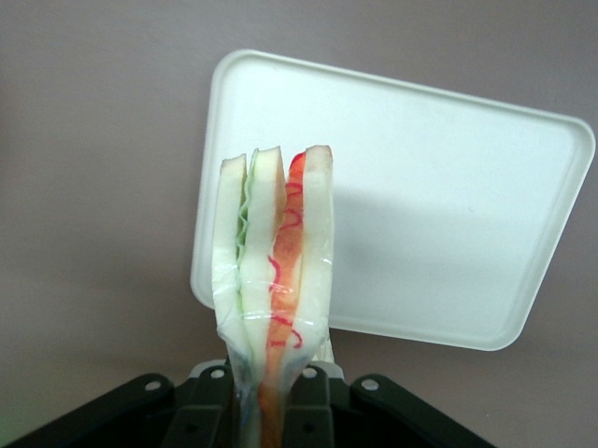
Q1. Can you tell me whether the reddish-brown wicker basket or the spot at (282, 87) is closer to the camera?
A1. Not in this picture

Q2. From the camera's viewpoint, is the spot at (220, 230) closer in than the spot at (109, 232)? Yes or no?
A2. Yes

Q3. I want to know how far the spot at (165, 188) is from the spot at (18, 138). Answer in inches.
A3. 5.8

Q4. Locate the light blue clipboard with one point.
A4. Light blue clipboard not found

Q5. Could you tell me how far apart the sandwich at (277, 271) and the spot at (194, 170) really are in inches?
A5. 10.7

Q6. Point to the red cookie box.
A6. No red cookie box in this image

